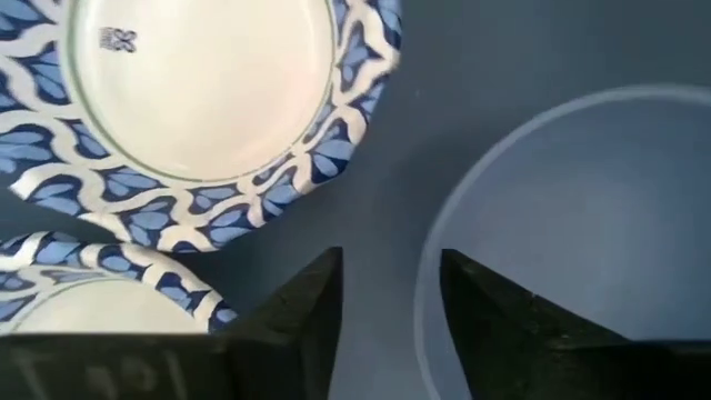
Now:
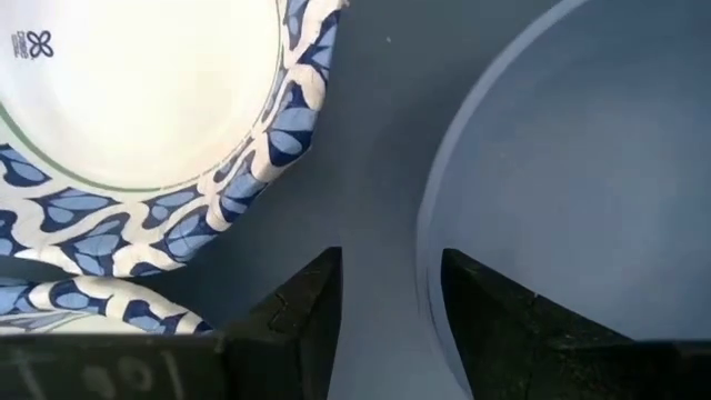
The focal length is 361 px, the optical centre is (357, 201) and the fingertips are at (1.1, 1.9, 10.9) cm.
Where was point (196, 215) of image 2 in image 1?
[238, 210]
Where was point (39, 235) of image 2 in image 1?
[100, 202]
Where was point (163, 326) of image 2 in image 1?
[190, 298]
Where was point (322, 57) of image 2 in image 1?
[369, 105]
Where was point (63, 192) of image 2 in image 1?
[120, 169]
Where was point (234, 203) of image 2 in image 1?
[274, 207]
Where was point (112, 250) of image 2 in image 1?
[162, 226]
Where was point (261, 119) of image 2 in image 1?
[302, 140]
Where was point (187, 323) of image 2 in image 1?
[209, 299]
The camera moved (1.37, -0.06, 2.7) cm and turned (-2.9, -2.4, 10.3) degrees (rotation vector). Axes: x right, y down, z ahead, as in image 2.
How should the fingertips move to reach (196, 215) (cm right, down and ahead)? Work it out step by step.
In image 1: (238, 210)
Lens distortion: small
Without the rotation = (238, 210) rotated by (2.9, 2.4, -10.3) degrees = (256, 211)
Disparity in x = 256 − 196 = 60 px
Pixels from centre = 256 − 357 = -101 px
Depth = (focal length × move right − pixels from centre × move ahead) ÷ disparity = (361 × 1.37 − (-101) × 2.7) ÷ 60 = (494.57 − (-272.7)) ÷ 60 = 767.27 ÷ 60 = 12.8 cm
Right of the camera = (x − centre x) × depth ÷ focal length = (196 − 357) × 12.8 ÷ 361 = -5.7 cm
Down from the camera = (y − centre y) × depth ÷ focal length = (215 − 201) × 12.8 ÷ 361 = 0.5 cm
Offset = (right, down, depth) − fingertips = (-5.7, 0.5, 12.8) − (1.1, 1.9, 10.9) = (-6.8, -1.4, 1.9) cm
Would closing now pinch that exact spot? no
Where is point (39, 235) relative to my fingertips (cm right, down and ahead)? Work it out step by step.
In image 1: (100, 202)
Lens distortion: small
Without the rotation = (100, 202) rotated by (2.9, 2.4, -10.3) degrees = (125, 227)
Disparity in x = 125 − 39 = 86 px
Pixels from centre = 125 − 357 = -232 px
Depth = (focal length × move right − pixels from centre × move ahead) ÷ disparity = (361 × 1.37 − (-232) × 2.7) ÷ 86 = (494.57 − (-626.4)) ÷ 86 = 1120.97 ÷ 86 = 13.0 cm
Right of the camera ≈ -11.6 cm
Down from the camera ≈ 1.2 cm
Offset = (right, down, depth) − fingertips = (-11.6, 1.2, 13.0) − (1.1, 1.9, 10.9) = (-12.7, -0.7, 2.1) cm
Would closing now pinch that exact spot? no
